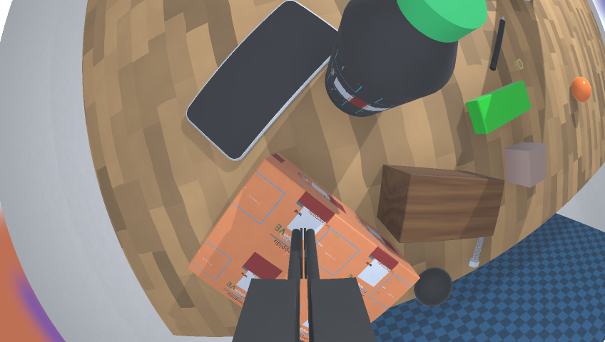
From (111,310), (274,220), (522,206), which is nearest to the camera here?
(274,220)

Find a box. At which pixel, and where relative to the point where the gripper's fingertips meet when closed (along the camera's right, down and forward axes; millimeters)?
[267, 241], offset (-22, 6, 12)

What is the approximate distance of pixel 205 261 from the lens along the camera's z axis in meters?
0.136

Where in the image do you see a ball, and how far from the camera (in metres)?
(433,286), 0.170 metres

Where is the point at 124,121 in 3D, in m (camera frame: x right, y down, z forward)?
(-0.192, -0.053, 0.189)

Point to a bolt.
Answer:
(474, 259)

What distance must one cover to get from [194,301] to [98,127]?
23.5 cm

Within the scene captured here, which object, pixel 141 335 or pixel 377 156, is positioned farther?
pixel 141 335

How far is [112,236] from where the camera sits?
0.961m

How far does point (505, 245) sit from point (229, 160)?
0.343 m

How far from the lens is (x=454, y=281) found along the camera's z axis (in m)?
0.535

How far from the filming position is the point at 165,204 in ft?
0.654

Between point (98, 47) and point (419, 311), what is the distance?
860 mm

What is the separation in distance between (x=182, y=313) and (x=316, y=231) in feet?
0.760

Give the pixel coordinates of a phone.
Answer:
[262, 78]

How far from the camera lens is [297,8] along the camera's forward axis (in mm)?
164

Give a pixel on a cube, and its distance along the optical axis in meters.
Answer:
(526, 163), 0.152 meters

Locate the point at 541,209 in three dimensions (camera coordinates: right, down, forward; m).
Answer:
(0.344, 0.056, 0.192)

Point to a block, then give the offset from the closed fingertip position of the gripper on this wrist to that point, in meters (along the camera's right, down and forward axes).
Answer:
(438,204), offset (0.093, -0.014, 0.015)

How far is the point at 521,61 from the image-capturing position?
16.1 cm

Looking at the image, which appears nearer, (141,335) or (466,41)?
(466,41)

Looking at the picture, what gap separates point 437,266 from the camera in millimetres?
203

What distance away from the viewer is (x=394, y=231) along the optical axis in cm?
15.2
